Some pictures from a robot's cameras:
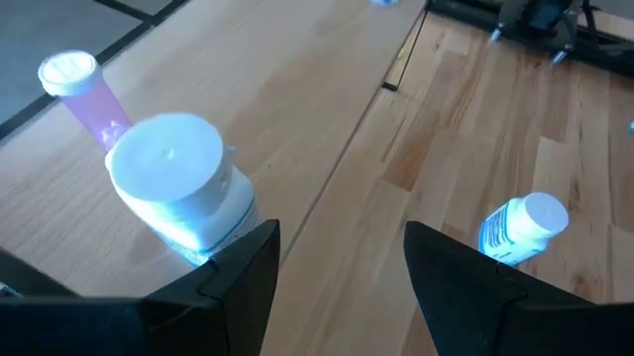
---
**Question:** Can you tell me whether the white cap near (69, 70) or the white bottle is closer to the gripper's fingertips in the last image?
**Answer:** The white cap.

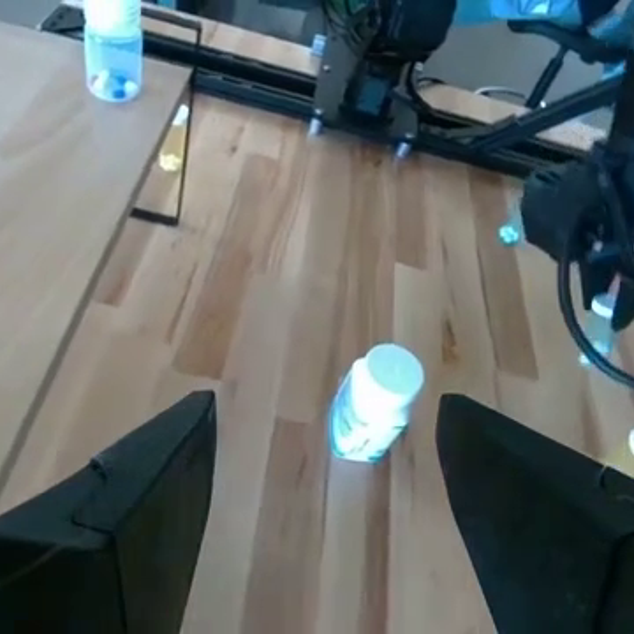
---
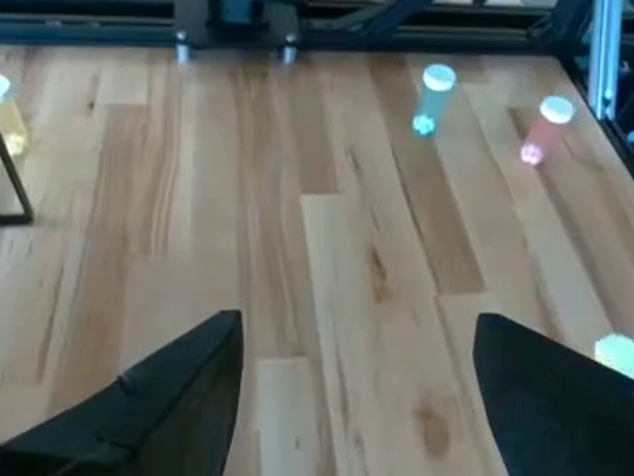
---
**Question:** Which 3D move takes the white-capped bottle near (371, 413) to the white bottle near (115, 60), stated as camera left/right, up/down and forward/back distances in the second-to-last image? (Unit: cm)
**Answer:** Left by 15.7 centimeters, up by 21.6 centimeters, back by 1.4 centimeters.

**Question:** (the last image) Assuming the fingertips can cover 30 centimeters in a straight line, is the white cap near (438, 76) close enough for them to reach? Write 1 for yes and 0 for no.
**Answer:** 0

